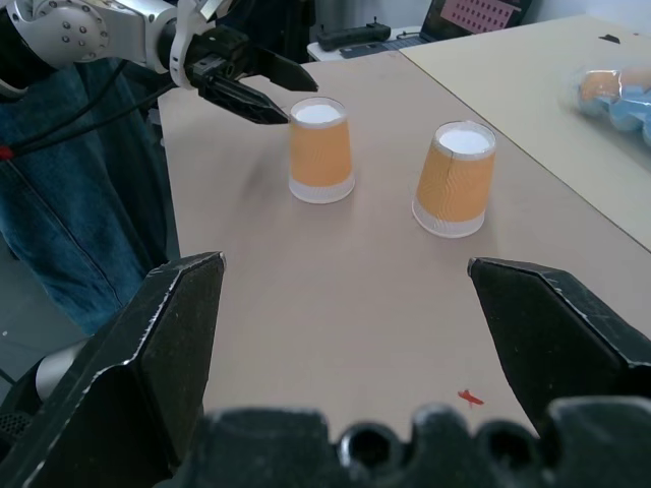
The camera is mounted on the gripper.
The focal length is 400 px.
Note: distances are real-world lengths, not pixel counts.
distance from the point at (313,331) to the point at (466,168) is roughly 18.1 cm
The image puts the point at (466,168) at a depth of 32.9 cm.
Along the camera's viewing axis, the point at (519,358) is 8.1 cm out.
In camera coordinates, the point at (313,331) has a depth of 30.1 cm.
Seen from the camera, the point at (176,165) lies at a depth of 46.2 cm.
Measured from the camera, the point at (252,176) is 44.3 cm away.
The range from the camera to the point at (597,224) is 37.1 cm.
